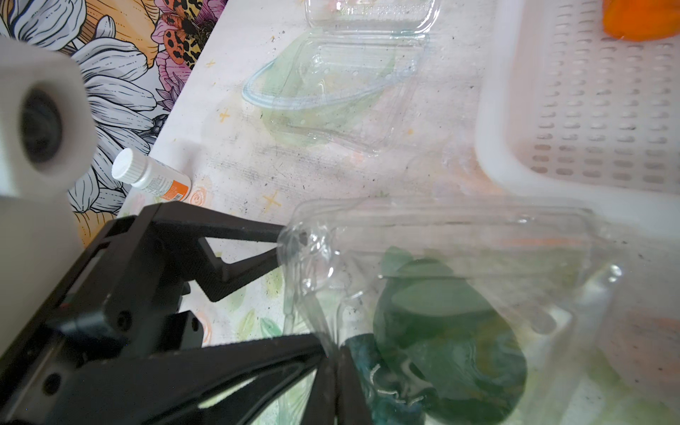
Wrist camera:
Q1. Horizontal and vertical move so the jaws point at the bottle near (138, 170)? No need to be exact.
A1. Left: 24 cm, then up: 1 cm.

Q2. In the wrist-mounted camera's frame, is an up or a down shift needed to point at the container near (334, 90)?
A2. Up.

Q3. Give the along-axis distance from the fingertip plane to the bottle near (138, 170). No need to be exact.
A3. 23 cm.

